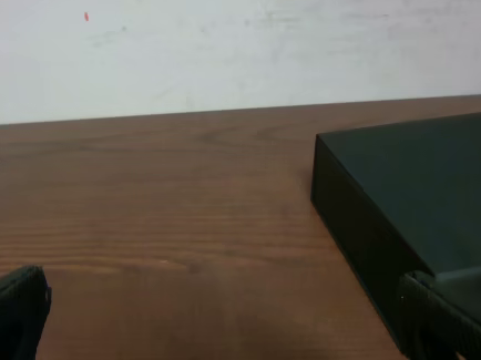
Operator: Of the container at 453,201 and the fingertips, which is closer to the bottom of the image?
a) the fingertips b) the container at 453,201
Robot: a
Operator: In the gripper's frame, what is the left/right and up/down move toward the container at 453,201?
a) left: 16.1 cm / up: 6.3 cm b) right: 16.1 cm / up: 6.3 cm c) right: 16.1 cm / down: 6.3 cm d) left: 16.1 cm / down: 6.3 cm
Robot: c
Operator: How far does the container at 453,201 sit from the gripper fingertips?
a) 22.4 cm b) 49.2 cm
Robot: a
